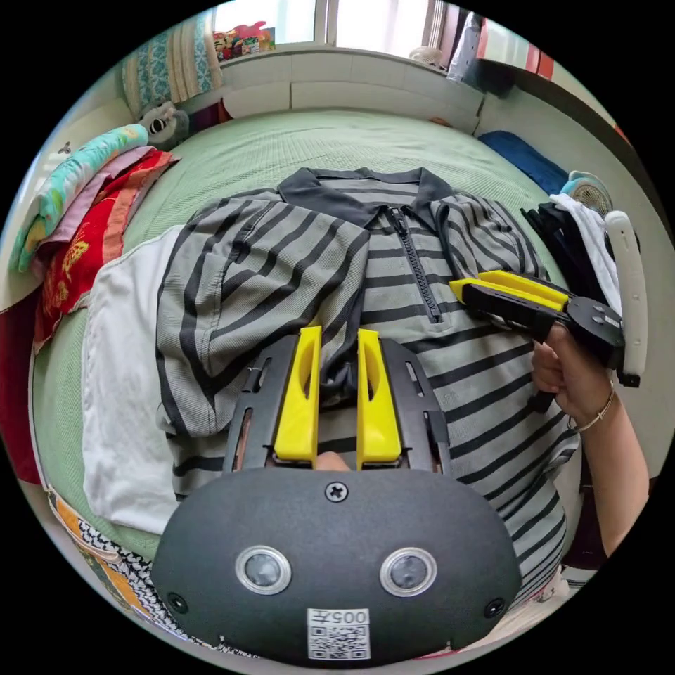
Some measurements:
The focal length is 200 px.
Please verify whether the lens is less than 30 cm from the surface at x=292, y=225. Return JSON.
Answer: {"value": true}
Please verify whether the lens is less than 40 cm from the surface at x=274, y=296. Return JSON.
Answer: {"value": true}
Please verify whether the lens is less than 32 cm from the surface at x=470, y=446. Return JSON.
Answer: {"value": true}
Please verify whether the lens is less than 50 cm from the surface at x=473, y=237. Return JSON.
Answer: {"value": true}
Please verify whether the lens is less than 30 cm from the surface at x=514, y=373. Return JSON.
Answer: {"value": true}
